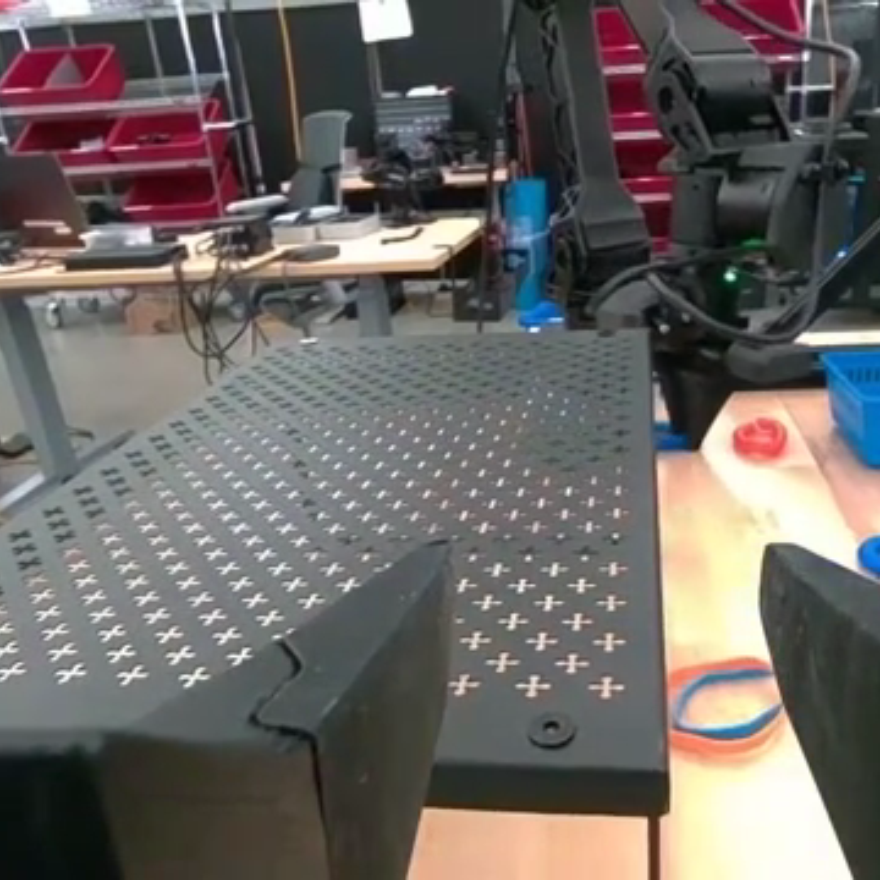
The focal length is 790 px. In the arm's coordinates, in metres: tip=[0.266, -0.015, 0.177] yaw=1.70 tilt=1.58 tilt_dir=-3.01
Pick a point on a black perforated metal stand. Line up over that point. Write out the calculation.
Black perforated metal stand: at (370, 448)
Where the gripper would land: (630, 871)
Gap right in the image: about -0.078 m
Gap up in the image: about 0.182 m
Image right, in the arm's axes = (cos(yaw), sin(yaw)) = (cos(1.70), sin(1.70)) = (-0.129, 0.992)
Image up, in the arm's axes = (-sin(yaw), cos(yaw)) = (-0.992, -0.129)
Move = gap right * image right + gap up * image up = -0.078 * (-0.129, 0.992) + 0.182 * (-0.992, -0.129) = (-0.170, -0.101) m
Target = tip + move = (0.266, -0.015) + (-0.170, -0.101) = (0.096, -0.116) m
Distance to move = sqrt((-0.170)^2 + (-0.101)^2) = 0.198 m
Lined up before moving (within 0.02 m)? 0.198 >= 0.02, so no
